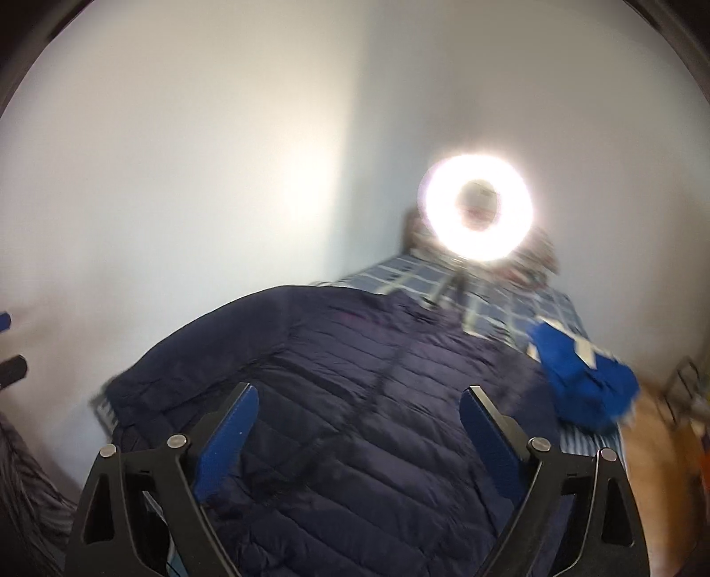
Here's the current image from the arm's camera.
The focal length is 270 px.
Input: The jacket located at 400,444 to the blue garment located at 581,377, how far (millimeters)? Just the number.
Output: 437
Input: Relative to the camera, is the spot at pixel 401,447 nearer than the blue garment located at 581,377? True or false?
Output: true
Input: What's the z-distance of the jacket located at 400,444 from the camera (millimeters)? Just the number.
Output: 371
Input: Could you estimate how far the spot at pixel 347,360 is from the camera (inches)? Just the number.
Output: 20.7
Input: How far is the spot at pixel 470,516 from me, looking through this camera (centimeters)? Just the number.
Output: 26.0
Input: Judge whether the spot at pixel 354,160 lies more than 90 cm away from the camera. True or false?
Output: false
